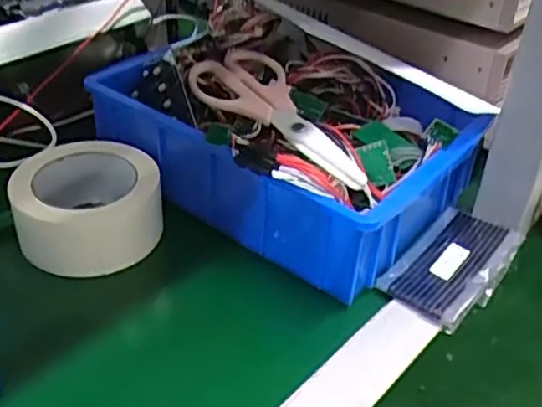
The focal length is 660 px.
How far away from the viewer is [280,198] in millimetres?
454

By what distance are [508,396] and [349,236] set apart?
13.9 centimetres

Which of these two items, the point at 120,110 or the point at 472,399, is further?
the point at 120,110

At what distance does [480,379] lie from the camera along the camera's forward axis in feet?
1.379

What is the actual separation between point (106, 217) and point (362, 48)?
27.2 cm

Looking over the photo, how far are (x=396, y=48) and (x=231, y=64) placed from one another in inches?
8.38

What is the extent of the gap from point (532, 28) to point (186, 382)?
0.350 metres

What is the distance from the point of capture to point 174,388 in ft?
1.557

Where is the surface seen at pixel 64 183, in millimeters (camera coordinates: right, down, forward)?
(-172, -16, 548)

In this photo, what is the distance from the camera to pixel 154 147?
1.742 feet

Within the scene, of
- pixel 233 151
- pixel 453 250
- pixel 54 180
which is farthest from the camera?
pixel 54 180

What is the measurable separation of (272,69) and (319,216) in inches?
6.34

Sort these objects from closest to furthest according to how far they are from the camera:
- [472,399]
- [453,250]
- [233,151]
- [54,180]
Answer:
1. [472,399]
2. [233,151]
3. [453,250]
4. [54,180]

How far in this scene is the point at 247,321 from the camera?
0.478 m

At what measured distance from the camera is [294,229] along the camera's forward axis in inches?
18.51

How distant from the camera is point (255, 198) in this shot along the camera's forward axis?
1.553ft

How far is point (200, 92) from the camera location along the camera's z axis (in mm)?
518

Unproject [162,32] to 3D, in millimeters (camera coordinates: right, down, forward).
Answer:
(-123, -195, 748)

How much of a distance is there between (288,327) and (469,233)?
6.35 inches

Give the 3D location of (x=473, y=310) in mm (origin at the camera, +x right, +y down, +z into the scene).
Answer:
(144, 76, 469)

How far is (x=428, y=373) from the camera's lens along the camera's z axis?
426 mm

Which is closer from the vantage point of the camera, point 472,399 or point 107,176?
point 472,399

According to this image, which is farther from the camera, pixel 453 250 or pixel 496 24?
pixel 496 24
